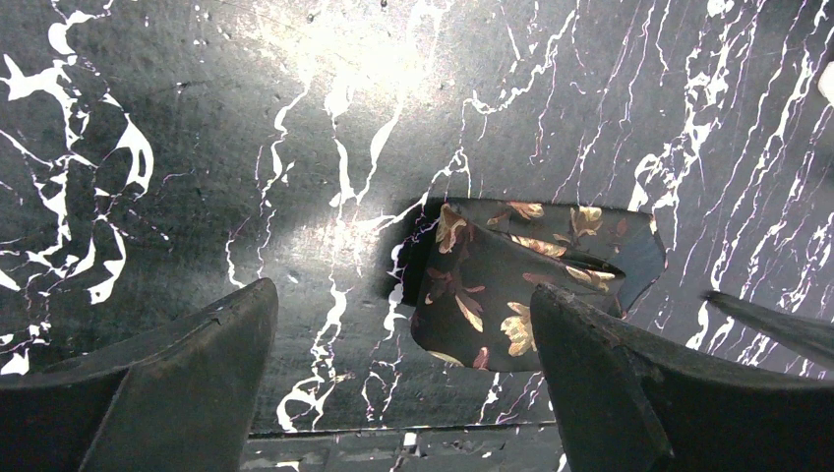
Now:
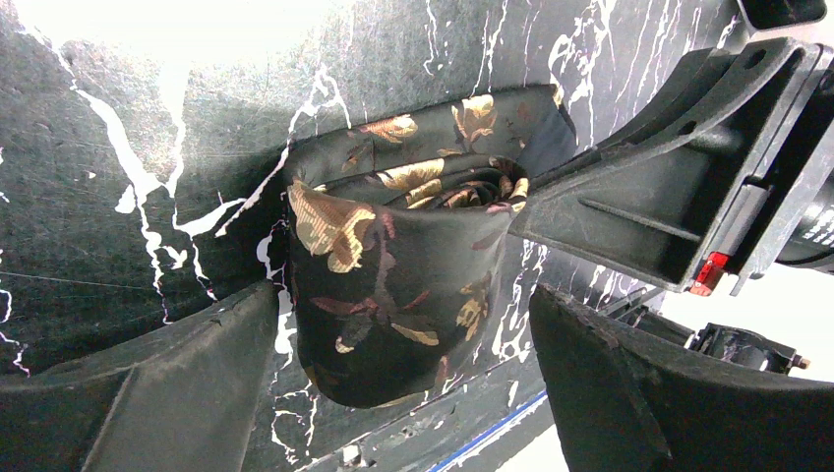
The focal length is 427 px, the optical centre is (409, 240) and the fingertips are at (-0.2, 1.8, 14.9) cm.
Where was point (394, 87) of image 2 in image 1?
[505, 168]
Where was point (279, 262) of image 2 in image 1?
[403, 263]
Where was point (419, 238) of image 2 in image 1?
[486, 247]
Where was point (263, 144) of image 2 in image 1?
[414, 186]
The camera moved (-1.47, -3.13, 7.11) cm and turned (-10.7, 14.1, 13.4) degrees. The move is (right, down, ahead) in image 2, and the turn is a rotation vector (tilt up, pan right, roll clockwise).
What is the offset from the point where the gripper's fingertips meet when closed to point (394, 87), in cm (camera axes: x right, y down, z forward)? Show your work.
Same point in image 1: (505, 168)
Lens distortion: small
With the camera's turn undone = (505, 168) rotated by (10.7, -14.1, -13.4) degrees = (372, 76)
Shift in x = 372 - 394 = -22 px
Pixels from centre = 372 - 409 = -37 px
Depth = (focal length * move right - pixels from centre * move ahead) / shift = (427 * (-1.47) - (-37) * 7.11) / (-22) = (-627.69 - (-263.07)) / (-22) = -364.62 / (-22) = 16.6 cm
Right of the camera = (x - centre x) * depth / focal length = (394 - 409) * 16.6 / 427 = -0.6 cm
Down from the camera = (y - centre y) * depth / focal length = (87 - 240) * 16.6 / 427 = -5.9 cm
Offset = (right, down, depth) - fingertips = (-0.6, -5.9, 16.6) - (-0.2, 1.8, 14.9) = (-0.4, -7.7, 1.7) cm
Between the fingers? no
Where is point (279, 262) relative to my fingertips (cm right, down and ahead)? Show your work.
Same point in image 1: (403, 263)
Lens distortion: small
With the camera's turn undone = (403, 263) rotated by (10.7, -14.1, -13.4) degrees = (292, 196)
Shift in y = 196 - 262 = -66 px
Pixels from centre = 196 - 240 = -44 px
Depth = (focal length * move down - pixels from centre * move ahead) / shift = (427 * (-3.13) - (-44) * 7.11) / (-66) = (-1336.51 - (-312.84)) / (-66) = -1023.67 / (-66) = 15.5 cm
Right of the camera = (x - centre x) * depth / focal length = (279 - 409) * 15.5 / 427 = -4.7 cm
Down from the camera = (y - centre y) * depth / focal length = (262 - 240) * 15.5 / 427 = 0.8 cm
Offset = (right, down, depth) - fingertips = (-4.7, 0.8, 15.5) - (-0.2, 1.8, 14.9) = (-4.5, -1.0, 0.6) cm
Between the fingers? maybe
